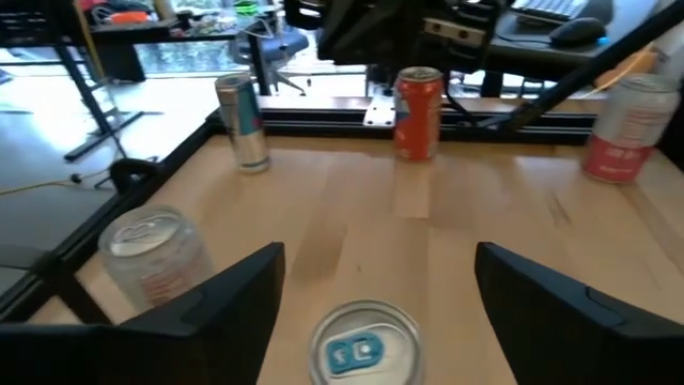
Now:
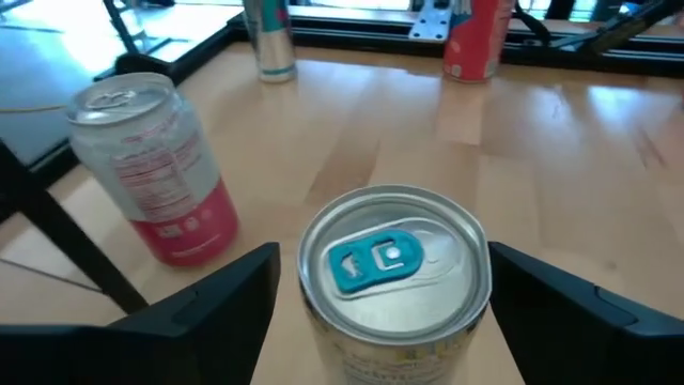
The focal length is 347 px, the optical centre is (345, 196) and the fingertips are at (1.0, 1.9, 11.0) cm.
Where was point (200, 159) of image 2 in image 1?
[204, 266]
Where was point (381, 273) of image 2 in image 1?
[356, 362]
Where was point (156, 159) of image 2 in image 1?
[172, 274]
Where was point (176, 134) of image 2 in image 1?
[187, 251]
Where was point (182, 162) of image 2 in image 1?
[192, 272]
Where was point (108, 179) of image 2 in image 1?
[135, 292]
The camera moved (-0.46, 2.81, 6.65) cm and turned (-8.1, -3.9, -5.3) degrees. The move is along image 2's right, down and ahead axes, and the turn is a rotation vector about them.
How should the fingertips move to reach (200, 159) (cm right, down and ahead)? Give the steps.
Match in image 1: (204, 266)
Lens distortion: small
With the camera's turn undone = (204, 266) rotated by (8.1, 3.9, 5.3) degrees = (229, 203)
Shift in y = 203 - 159 = 44 px
Pixels from centre = 203 - 196 = 7 px
Depth = (focal length * move down - pixels from centre * move ahead) / shift = (347 * 2.81 - 7 * 6.65) / 44 = (975.07 - 46.55) / 44 = 928.52 / 44 = 21.1 cm
Right of the camera = (x - centre x) * depth / focal length = (200 - 345) * 21.1 / 347 = -8.8 cm
Down from the camera = (y - centre y) * depth / focal length = (159 - 196) * 21.1 / 347 = -2.2 cm
Offset = (right, down, depth) - fingertips = (-8.8, -2.2, 21.1) - (1.0, 1.9, 11.0) = (-9.8, -4.1, 10.1) cm
Would the fingertips close on that exact spot? no
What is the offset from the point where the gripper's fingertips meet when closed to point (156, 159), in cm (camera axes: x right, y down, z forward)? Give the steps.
Match in image 1: (172, 274)
Lens distortion: small
With the camera's turn undone = (172, 274) rotated by (8.1, 3.9, 5.3) degrees = (199, 208)
Shift in y = 208 - 159 = 49 px
Pixels from centre = 208 - 196 = 12 px
Depth = (focal length * move down - pixels from centre * move ahead) / shift = (347 * 2.81 - 12 * 6.65) / 49 = (975.07 - 79.8) / 49 = 895.27 / 49 = 18.3 cm
Right of the camera = (x - centre x) * depth / focal length = (156 - 345) * 18.3 / 347 = -10.0 cm
Down from the camera = (y - centre y) * depth / focal length = (159 - 196) * 18.3 / 347 = -2.0 cm
Offset = (right, down, depth) - fingertips = (-10.0, -2.0, 18.3) - (1.0, 1.9, 11.0) = (-11.0, -3.9, 7.3) cm
Would the fingertips close on that exact spot? no
